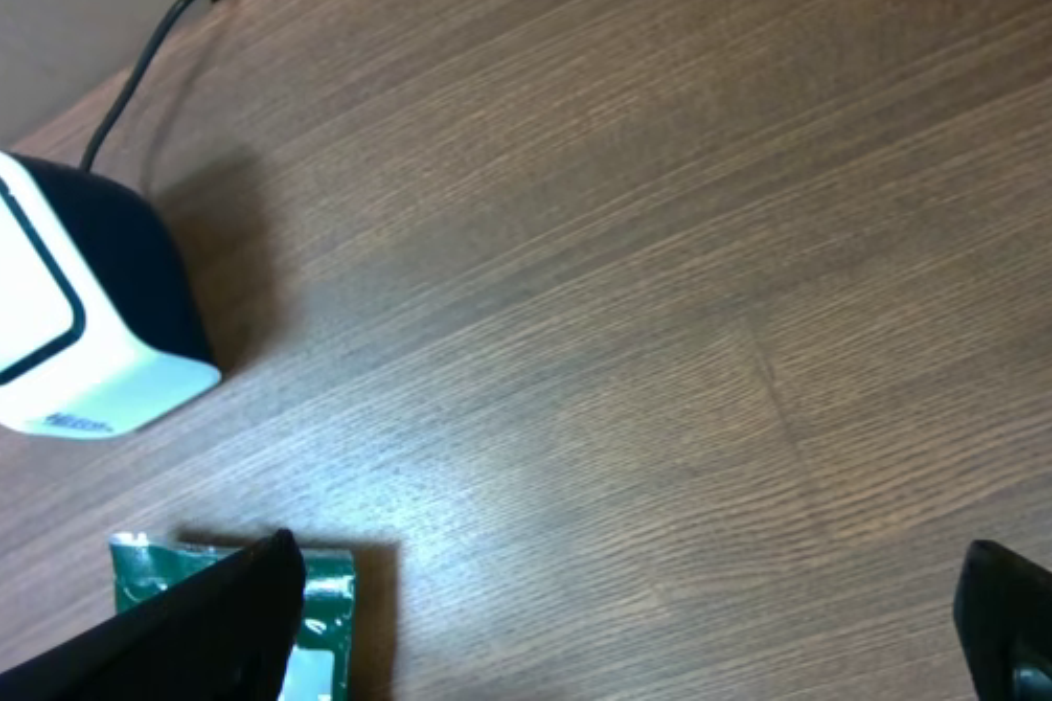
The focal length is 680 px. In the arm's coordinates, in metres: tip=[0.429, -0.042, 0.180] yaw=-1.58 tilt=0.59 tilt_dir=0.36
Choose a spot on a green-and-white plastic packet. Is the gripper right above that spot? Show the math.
Green-and-white plastic packet: pixel (155, 563)
Going straight down, the gripper lands at: (738, 462)
Gap right in the image: about -0.278 m
Gap up in the image: about -0.057 m
Image right, in the arm's axes = (cos(yaw), sin(yaw)) = (cos(-1.58), sin(-1.58)) = (-0.009, -1.000)
Image up, in the arm's axes = (-sin(yaw), cos(yaw)) = (1.000, -0.009)
Move = gap right * image right + gap up * image up = -0.278 * (-0.009, -1.000) + (-0.057) * (1.000, -0.009) = (-0.054, 0.279) m
Target = tip + move = (0.429, -0.042) + (-0.054, 0.279) = (0.375, 0.237) m
Length of the move = sqrt((-0.054)^2 + 0.279^2) = 0.284 m
Lined up (within 0.02 m)? 0.284 >= 0.02, so no
